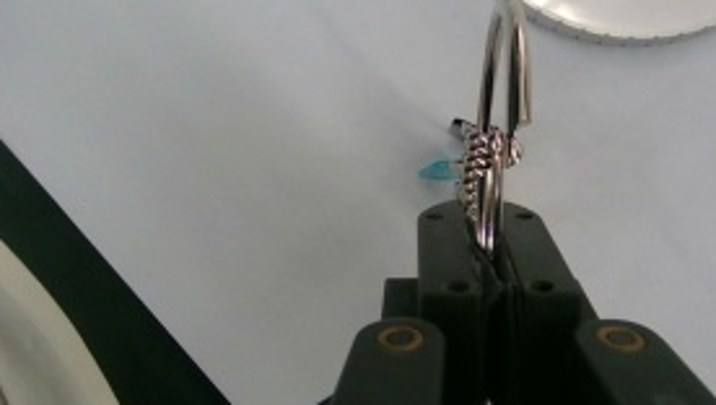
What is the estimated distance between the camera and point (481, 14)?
9.78 inches

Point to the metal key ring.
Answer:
[496, 118]

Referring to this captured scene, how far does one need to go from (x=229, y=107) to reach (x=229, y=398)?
146 millimetres

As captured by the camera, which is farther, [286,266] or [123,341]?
[123,341]

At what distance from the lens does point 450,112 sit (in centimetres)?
25.6

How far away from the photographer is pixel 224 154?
28.1 cm

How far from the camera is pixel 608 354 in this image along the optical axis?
0.065 meters

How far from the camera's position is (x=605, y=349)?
0.066 metres

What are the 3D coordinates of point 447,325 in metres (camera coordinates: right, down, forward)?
(0.013, 0.018, 0.080)

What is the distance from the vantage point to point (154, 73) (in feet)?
0.933

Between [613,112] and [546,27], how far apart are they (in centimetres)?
4.8

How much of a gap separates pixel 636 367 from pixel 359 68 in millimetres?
218

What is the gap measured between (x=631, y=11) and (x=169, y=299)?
0.254 m

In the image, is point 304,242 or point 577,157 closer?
point 577,157

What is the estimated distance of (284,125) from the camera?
0.273m

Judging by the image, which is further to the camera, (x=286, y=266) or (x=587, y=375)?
(x=286, y=266)

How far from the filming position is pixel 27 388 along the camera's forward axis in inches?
14.35

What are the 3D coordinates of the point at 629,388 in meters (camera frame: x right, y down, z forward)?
(0.030, 0.020, 0.058)
